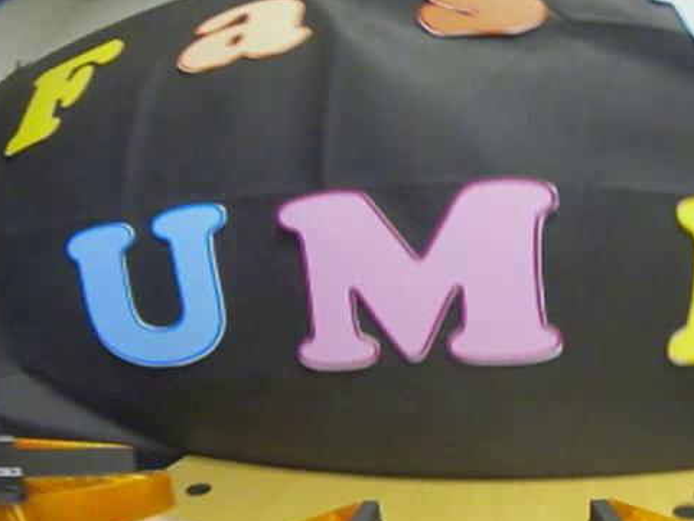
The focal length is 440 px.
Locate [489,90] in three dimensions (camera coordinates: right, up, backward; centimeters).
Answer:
(16.1, 26.7, -51.1)

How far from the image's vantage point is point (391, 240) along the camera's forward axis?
0.580 meters

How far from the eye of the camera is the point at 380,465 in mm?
655

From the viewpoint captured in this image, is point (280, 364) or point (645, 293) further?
point (280, 364)

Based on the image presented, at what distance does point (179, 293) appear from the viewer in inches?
27.34

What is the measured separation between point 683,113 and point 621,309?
0.350m

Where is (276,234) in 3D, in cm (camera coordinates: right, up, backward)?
(-10.5, 4.7, -63.1)

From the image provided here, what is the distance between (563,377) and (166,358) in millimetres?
664

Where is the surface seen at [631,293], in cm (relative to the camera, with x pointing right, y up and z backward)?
(37.2, -3.3, -49.2)

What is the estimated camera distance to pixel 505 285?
0.546m

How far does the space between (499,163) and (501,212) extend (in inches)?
2.97

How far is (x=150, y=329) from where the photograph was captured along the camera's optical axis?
0.717m

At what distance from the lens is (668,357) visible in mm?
478

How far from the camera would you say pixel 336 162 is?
22.80 inches

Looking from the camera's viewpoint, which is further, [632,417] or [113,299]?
[113,299]

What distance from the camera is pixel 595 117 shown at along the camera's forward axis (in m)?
0.482

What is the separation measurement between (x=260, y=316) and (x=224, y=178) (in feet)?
0.825

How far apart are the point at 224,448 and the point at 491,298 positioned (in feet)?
1.915

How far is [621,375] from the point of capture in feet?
1.664

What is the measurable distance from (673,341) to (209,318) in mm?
711
